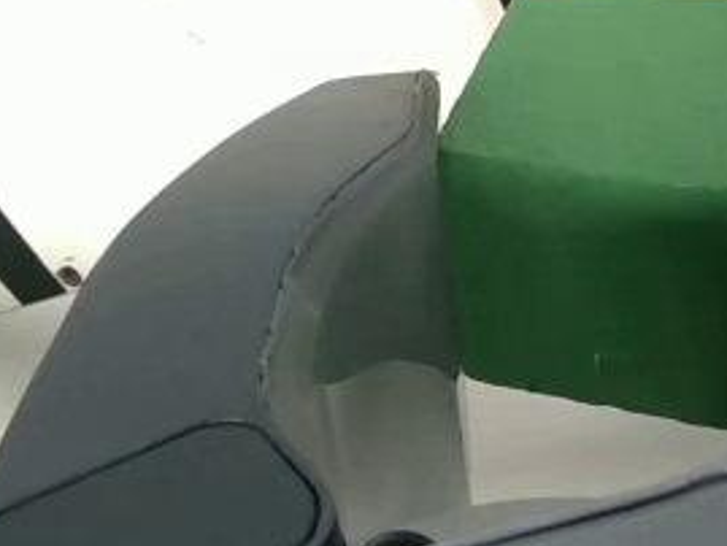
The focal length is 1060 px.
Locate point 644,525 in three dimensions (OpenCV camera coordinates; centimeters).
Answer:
(1.6, 1.5, 6.2)

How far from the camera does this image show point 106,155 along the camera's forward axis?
0.301m

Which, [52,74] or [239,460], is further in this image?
[52,74]

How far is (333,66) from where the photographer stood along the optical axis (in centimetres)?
26.2

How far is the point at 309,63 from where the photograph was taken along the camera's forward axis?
0.868 feet

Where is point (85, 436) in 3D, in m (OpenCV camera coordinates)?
(-0.020, 0.012, 0.079)

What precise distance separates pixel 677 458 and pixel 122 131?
0.187 m

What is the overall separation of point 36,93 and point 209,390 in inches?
9.23

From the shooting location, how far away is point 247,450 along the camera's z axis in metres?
0.076

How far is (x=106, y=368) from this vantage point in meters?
0.084

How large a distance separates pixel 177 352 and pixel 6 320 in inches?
11.43

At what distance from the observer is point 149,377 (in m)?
0.083

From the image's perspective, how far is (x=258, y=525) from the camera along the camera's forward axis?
0.071 metres

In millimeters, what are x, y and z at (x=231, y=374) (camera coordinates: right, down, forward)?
(-10, 7, 81)

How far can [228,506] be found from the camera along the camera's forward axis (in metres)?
0.072

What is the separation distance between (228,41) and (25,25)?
0.186 ft

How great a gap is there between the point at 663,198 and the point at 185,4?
0.613ft

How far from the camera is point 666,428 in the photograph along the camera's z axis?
1.011ft
